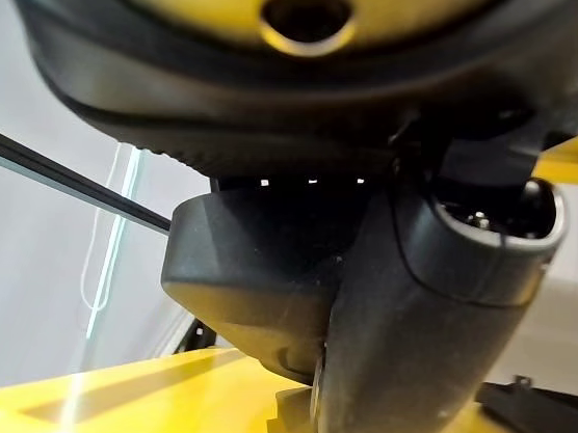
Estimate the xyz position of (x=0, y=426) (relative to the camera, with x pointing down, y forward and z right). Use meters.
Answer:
(0.079, 0.121, -0.108)

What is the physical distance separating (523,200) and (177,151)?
0.243ft

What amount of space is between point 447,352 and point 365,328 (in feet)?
0.061

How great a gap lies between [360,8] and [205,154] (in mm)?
45

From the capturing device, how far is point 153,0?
48 millimetres

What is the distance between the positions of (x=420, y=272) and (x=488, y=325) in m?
0.018

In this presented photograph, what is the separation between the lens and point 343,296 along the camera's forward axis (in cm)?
7.8

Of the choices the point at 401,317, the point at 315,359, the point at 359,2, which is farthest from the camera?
the point at 315,359

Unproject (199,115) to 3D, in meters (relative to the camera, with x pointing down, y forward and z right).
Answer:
(-0.019, 0.062, -0.016)

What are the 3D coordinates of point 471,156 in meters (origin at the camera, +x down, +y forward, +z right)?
(-0.011, 0.058, 0.035)

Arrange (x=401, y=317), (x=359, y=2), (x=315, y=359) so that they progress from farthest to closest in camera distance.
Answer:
(x=315, y=359) > (x=401, y=317) > (x=359, y=2)

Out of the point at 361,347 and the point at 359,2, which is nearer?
the point at 359,2

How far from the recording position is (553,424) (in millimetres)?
162

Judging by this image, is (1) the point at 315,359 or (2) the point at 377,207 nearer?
(2) the point at 377,207

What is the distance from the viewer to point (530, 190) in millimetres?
59

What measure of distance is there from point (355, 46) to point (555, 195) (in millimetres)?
49

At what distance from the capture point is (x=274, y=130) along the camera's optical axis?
62 mm

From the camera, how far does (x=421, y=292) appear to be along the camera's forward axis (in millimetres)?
61

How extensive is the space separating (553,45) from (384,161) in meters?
0.033

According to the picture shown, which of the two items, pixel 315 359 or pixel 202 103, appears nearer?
pixel 202 103

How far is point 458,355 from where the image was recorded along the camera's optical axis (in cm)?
6.4

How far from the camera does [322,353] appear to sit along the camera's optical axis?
94 millimetres

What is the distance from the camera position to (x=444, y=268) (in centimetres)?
5.7
